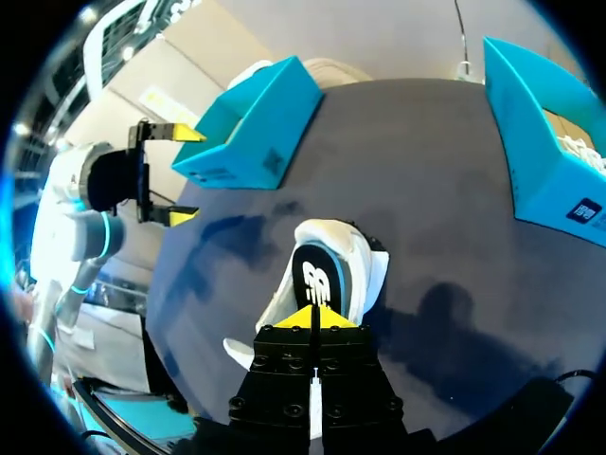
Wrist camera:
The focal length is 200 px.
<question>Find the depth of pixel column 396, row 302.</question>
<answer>22.0 centimetres</answer>
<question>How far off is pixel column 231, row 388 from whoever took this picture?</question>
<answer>28.0 centimetres</answer>
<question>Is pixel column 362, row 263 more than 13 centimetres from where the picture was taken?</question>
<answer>yep</answer>
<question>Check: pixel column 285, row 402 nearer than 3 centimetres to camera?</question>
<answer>nope</answer>
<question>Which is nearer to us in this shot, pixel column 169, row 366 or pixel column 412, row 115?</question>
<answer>pixel column 412, row 115</answer>
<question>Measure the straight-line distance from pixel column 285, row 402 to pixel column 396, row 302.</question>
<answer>20.8 centimetres</answer>
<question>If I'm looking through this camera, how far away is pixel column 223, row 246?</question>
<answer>41.0 centimetres</answer>
